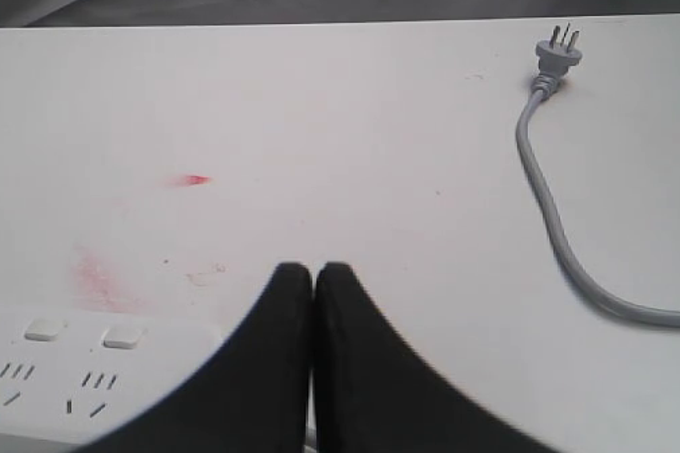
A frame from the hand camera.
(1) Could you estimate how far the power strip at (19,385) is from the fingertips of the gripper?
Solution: About 9.4 in
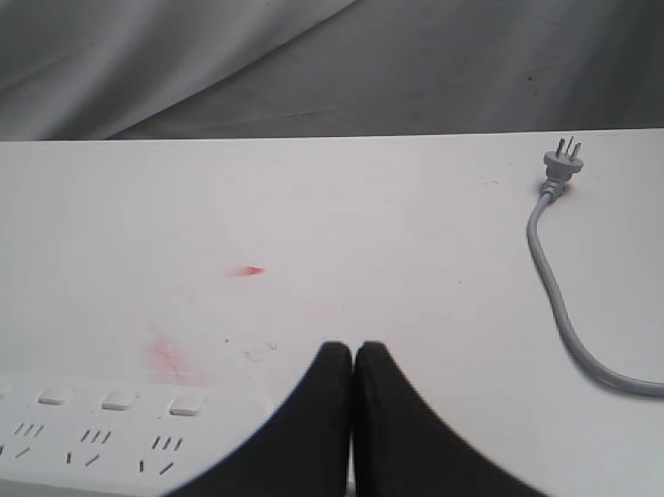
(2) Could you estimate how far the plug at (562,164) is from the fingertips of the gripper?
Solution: About 17.6 in
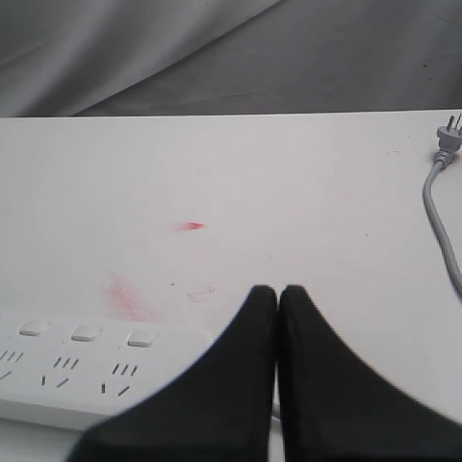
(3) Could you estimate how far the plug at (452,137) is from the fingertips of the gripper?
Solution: About 17.6 in
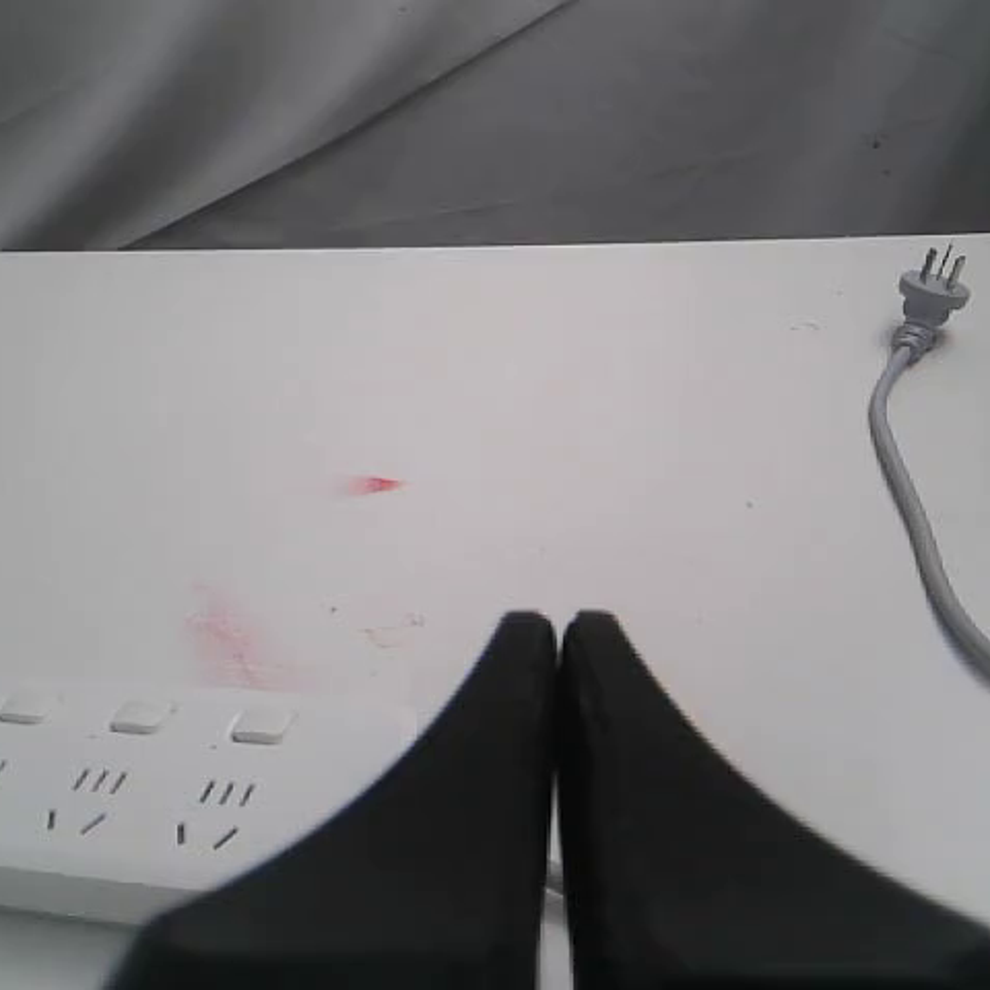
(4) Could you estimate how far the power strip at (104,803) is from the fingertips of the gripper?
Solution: About 9.3 in
